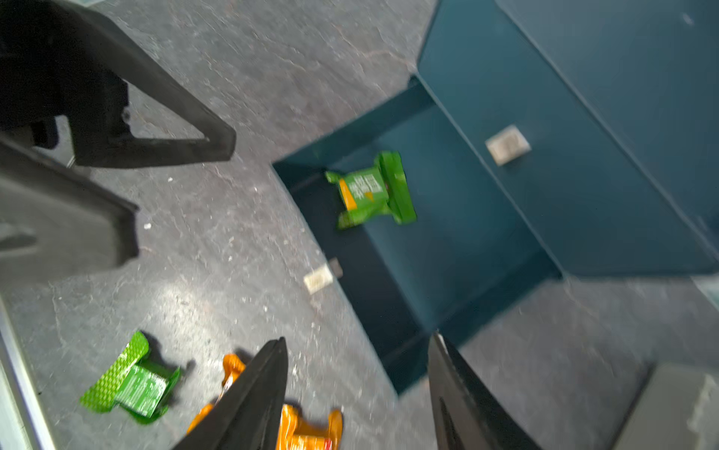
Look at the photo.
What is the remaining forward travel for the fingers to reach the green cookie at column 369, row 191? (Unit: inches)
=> 6.4 inches.
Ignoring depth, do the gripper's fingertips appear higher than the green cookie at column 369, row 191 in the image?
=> No.
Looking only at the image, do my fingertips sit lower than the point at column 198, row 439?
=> No.
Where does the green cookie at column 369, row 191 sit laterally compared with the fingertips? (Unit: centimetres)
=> Right 1.3 centimetres.
